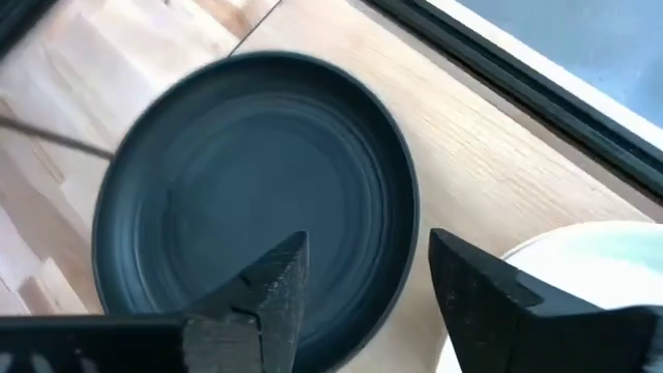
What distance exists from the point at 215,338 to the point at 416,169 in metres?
0.19

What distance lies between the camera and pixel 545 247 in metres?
0.16

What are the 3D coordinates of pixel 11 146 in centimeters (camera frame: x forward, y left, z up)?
(33.9, 33.4, 4.1)

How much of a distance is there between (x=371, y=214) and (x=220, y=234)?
107mm

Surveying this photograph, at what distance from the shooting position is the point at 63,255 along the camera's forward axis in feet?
1.00

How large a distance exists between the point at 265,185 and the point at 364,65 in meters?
0.11

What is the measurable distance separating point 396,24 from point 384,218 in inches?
5.39

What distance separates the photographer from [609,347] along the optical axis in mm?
43

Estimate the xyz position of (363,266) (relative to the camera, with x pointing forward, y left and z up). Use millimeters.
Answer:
(212, -16, -50)

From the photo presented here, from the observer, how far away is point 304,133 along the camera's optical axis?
0.767 feet

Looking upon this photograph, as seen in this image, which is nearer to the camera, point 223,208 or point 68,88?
point 223,208

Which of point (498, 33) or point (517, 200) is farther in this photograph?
point (498, 33)

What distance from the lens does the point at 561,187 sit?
19.9 centimetres

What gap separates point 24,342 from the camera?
1.37 inches

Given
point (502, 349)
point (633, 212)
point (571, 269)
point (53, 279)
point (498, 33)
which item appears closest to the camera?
point (502, 349)

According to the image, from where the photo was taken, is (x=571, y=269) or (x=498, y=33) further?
(x=498, y=33)

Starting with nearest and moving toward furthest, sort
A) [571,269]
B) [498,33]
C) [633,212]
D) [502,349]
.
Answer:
[502,349] < [571,269] < [633,212] < [498,33]

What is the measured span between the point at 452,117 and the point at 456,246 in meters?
0.14

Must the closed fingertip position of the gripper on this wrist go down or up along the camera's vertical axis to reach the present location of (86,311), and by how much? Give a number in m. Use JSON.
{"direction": "down", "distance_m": 0.090}

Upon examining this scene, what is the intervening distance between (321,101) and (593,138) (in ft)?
0.56

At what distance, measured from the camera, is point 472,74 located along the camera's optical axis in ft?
0.73

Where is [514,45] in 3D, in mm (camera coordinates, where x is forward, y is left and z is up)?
(229, -122, 98)

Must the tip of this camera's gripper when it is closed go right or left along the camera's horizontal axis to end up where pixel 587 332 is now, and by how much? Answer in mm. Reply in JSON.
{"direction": "right", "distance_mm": 24}

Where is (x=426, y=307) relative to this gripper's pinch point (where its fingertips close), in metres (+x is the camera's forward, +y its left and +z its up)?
(0.094, -0.043, -0.055)

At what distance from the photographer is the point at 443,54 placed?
9.26 inches

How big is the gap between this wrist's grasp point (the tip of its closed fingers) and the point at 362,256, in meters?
0.11

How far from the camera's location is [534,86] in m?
0.21
